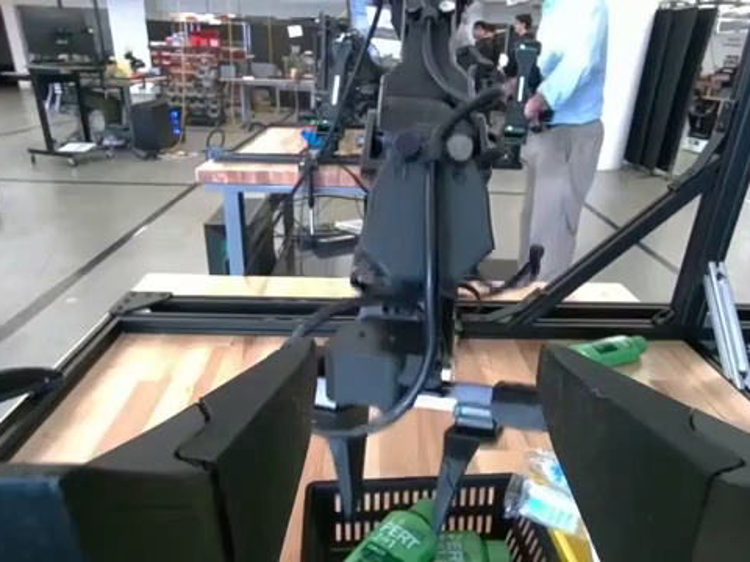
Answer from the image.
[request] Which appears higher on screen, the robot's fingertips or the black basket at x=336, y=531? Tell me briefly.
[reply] In the 2D image, the robot's fingertips appear higher than the black basket at x=336, y=531.
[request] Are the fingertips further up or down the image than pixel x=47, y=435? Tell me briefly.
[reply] The fingertips are further up in the image.
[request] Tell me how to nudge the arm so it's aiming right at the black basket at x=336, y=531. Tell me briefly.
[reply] Roughly 4.4 centimetres to the left and 23.4 centimetres down.
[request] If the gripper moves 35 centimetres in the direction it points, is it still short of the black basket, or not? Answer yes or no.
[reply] no
